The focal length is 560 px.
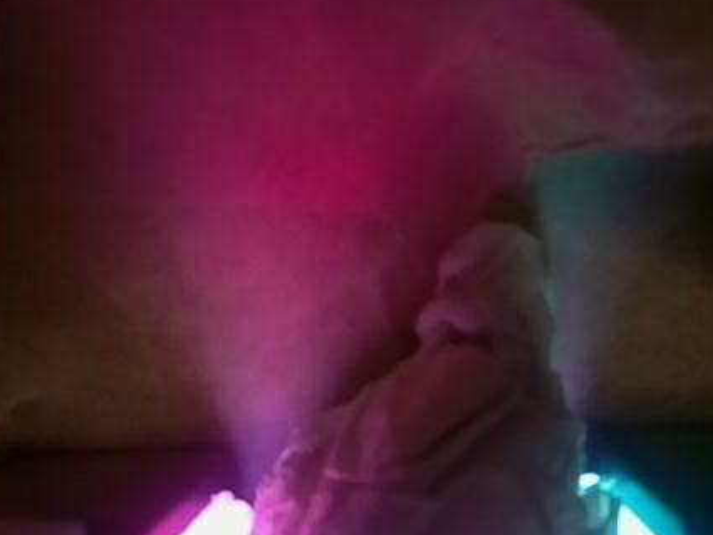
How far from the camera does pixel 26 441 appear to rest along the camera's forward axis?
2.78 inches

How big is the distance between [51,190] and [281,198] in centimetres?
2.8

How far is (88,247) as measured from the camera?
0.068 metres

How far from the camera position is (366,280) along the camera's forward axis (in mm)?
68

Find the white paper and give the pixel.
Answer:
(435, 503)

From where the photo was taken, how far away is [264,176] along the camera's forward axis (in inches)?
2.63

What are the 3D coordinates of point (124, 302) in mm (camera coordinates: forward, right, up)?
(68, -28, -4)

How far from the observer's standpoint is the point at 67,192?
0.221ft

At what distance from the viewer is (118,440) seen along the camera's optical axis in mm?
70

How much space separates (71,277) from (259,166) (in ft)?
0.088

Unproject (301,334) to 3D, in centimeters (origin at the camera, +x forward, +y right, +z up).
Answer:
(6.9, -0.7, -0.8)

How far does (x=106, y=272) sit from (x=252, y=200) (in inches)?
0.79

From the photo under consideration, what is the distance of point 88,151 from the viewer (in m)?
0.067

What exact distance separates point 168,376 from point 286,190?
0.028 meters

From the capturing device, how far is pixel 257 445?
0.231 ft
